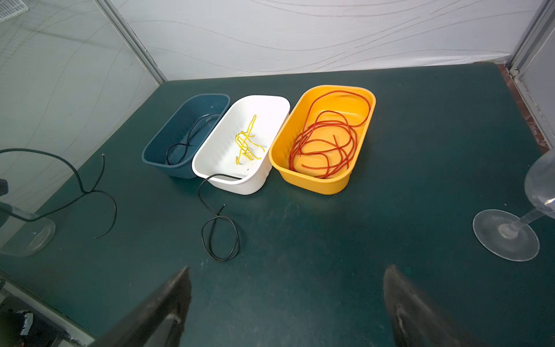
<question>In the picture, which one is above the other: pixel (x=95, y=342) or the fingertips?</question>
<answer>the fingertips</answer>
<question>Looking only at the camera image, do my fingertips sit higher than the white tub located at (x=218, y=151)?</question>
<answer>no</answer>
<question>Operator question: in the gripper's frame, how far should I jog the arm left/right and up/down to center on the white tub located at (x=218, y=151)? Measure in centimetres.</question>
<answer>16.1 centimetres left; 9.3 centimetres down</answer>
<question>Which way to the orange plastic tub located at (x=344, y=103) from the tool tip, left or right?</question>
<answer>right</answer>
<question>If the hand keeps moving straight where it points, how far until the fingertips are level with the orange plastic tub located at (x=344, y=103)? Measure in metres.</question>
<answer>0.415 metres</answer>
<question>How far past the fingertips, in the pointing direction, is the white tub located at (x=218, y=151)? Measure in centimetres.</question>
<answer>38.1 centimetres</answer>
